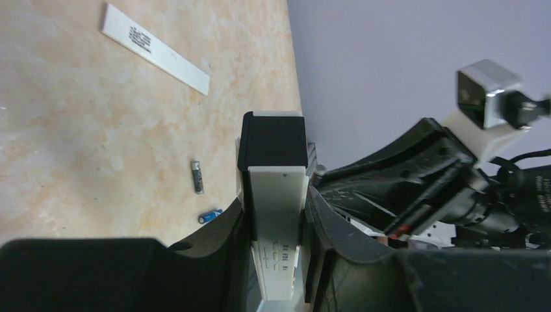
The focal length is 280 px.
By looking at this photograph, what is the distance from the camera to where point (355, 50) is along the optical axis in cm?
71.8

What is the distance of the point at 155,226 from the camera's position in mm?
300

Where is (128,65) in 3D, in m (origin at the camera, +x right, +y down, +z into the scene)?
(-0.146, -0.087, 0.269)

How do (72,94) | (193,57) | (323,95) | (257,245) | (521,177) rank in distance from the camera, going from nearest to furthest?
1. (257,245)
2. (72,94)
3. (521,177)
4. (193,57)
5. (323,95)

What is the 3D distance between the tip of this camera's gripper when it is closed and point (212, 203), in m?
0.266

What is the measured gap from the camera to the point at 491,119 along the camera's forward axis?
209mm

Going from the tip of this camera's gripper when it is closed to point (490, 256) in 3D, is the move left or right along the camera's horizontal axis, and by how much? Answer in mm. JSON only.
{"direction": "right", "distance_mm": 25}

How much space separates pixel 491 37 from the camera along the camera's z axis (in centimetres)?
61.0

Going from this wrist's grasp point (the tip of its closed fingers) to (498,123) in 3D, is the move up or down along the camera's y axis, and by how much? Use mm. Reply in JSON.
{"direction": "up", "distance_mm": 44}

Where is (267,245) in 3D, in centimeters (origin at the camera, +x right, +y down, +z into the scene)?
(-0.6, 4.1, 12.9)

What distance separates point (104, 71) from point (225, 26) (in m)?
0.227

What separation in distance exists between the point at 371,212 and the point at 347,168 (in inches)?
1.84

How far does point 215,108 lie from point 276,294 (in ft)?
0.942

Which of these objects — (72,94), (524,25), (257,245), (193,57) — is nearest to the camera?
(257,245)

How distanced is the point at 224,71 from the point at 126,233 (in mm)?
262

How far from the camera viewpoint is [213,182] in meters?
0.398

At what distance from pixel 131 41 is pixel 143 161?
0.117 meters

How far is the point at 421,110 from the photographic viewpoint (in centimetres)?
72.4

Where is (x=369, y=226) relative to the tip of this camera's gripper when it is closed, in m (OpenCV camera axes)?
(0.084, 0.047, 0.114)

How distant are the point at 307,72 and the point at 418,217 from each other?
2.017ft

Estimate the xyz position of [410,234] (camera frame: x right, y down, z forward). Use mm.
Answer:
(118, 71, 253)

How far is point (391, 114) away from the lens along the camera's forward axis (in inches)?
29.79

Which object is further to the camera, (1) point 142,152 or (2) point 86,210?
(1) point 142,152

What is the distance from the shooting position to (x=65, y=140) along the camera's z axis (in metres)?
0.216

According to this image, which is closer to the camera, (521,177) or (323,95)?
(521,177)

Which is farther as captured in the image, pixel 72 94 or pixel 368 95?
pixel 368 95

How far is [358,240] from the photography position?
3.09 inches
